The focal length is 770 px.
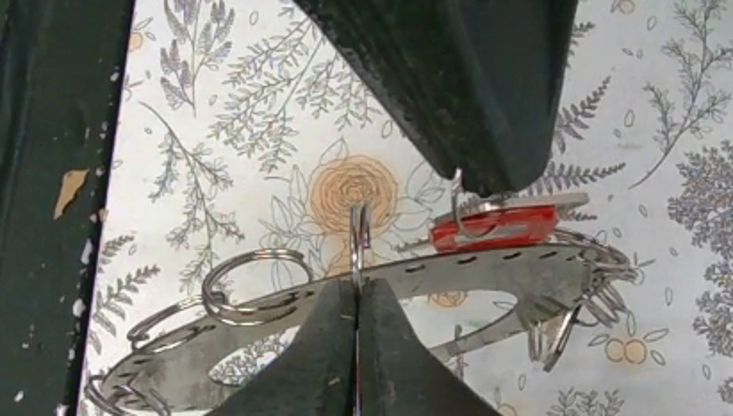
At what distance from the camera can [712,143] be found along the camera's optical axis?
0.34 meters

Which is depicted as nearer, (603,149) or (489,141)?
(489,141)

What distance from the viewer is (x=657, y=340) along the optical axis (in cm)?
31.6

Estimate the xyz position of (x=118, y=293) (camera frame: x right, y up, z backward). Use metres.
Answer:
(-0.109, -0.038, -0.338)

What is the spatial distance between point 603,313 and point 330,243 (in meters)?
0.12

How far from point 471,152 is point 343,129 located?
0.824ft

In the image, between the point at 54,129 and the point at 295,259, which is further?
the point at 54,129

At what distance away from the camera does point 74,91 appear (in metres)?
0.37

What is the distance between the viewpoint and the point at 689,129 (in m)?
0.34

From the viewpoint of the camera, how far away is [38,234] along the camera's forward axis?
0.35 m

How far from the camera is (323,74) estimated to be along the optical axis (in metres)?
0.37

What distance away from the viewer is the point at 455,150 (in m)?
0.11

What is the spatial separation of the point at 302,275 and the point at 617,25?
0.619ft

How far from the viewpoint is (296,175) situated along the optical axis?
351mm

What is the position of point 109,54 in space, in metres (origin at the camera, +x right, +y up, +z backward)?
(-0.127, 0.076, -0.378)

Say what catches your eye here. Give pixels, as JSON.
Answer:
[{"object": "keyring", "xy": [179, 361]}, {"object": "light red key", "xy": [500, 227]}]

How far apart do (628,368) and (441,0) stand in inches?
10.43
